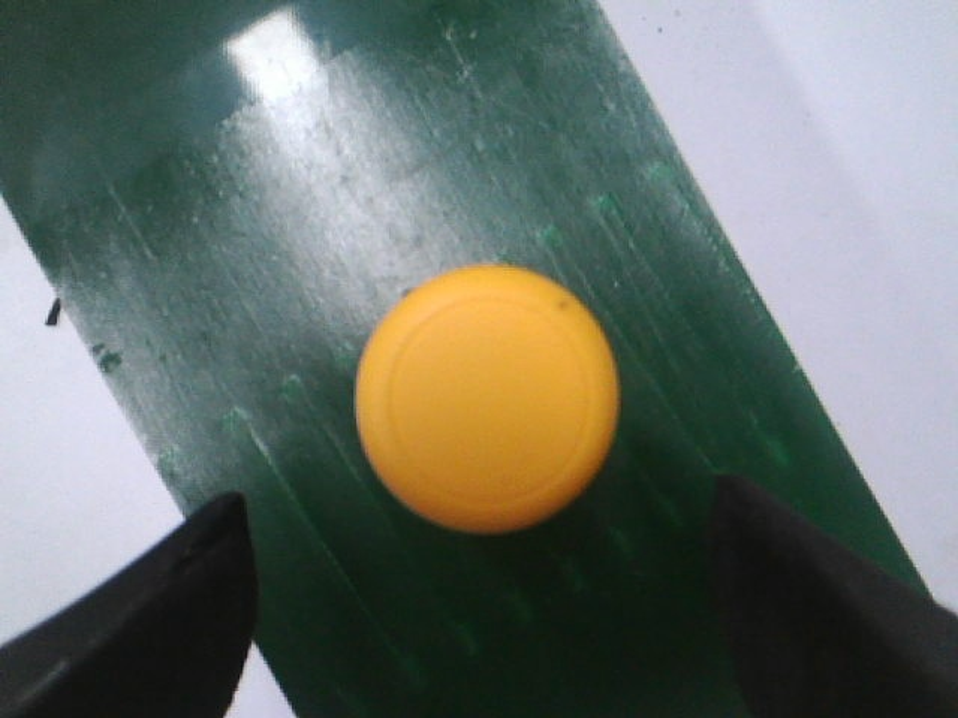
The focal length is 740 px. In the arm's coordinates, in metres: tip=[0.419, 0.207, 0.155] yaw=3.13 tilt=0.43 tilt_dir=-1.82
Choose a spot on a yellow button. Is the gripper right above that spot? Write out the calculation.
Yellow button: pixel (487, 382)
Going straight down, the gripper lands at: (493, 543)
Offset right in the picture ≈ -0.001 m
Offset up in the picture ≈ 0.025 m
Picture right, in the arm's axes = (cos(yaw), sin(yaw)) = (cos(3.13), sin(3.13)) = (-1.000, 0.012)
Picture up, in the arm's axes = (-sin(yaw), cos(yaw)) = (-0.012, -1.000)
Move = offset right * picture right + offset up * picture up = -0.001 * (-1.000, 0.012) + 0.025 * (-0.012, -1.000) = (0.001, -0.025) m
Goal = tip + move = (0.419, 0.207) + (0.001, -0.025) = (0.420, 0.182) m
Distance to move = sqrt(0.001^2 + (-0.025)^2) = 0.025 m
Lined up (within 0.02 m)? 0.025 >= 0.02, so no
